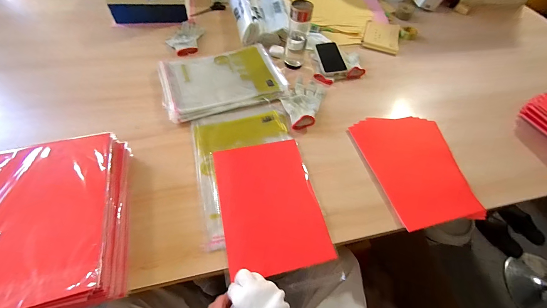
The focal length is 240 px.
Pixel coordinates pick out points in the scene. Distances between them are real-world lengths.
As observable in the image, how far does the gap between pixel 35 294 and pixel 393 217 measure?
2.053 ft

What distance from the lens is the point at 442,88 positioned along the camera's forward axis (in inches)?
31.87

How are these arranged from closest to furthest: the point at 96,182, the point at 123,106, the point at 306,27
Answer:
the point at 96,182
the point at 123,106
the point at 306,27

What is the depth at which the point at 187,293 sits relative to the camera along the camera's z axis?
1.979ft

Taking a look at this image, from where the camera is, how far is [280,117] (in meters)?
0.651

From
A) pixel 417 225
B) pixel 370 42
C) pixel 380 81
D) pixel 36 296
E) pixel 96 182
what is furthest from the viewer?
pixel 370 42

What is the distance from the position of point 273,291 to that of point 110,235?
11.46 inches

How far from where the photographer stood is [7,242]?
368mm

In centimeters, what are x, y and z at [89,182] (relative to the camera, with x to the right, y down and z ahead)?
(-33.9, 5.2, 43.5)

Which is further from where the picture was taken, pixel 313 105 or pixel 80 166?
pixel 313 105

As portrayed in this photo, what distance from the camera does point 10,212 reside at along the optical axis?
0.397 m

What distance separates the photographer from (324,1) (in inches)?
40.50

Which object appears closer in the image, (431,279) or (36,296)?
(36,296)

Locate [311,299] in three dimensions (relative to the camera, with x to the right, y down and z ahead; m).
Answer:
(0.086, 0.326, 0.528)

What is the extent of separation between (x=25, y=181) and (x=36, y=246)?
5.66 inches

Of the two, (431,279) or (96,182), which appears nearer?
(96,182)

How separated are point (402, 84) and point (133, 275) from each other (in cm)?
90.6

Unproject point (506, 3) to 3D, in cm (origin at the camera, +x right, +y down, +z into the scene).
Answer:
(115.0, -74.4, 116.2)

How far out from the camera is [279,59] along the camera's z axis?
0.807 m

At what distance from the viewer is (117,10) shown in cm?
83.6

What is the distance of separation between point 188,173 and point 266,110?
27.1 cm

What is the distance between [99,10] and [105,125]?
546 mm

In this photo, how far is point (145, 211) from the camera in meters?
0.478
